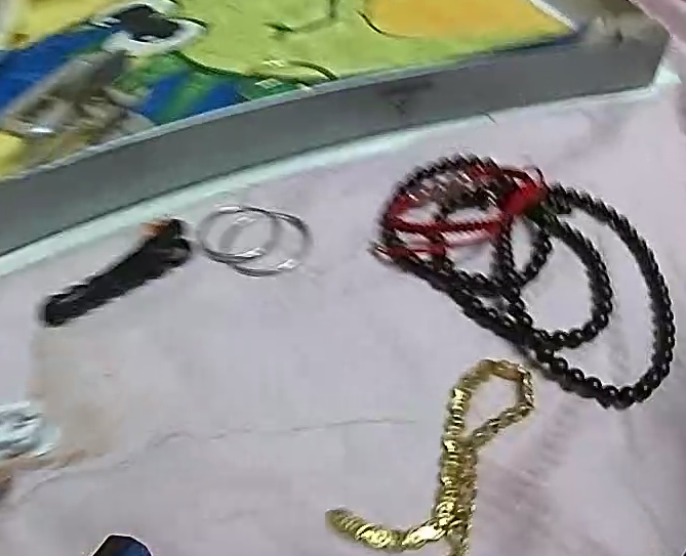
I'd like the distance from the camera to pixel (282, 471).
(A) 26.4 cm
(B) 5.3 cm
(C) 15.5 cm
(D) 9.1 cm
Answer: (C)
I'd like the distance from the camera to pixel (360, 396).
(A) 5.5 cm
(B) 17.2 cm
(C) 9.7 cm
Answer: (B)
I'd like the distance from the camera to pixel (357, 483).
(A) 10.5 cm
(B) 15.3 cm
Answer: (B)
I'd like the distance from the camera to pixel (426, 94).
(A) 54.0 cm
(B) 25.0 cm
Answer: (B)
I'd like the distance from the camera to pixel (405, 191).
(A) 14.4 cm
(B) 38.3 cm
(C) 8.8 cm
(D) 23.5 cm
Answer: (D)
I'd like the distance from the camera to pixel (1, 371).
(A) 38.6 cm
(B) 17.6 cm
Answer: (B)
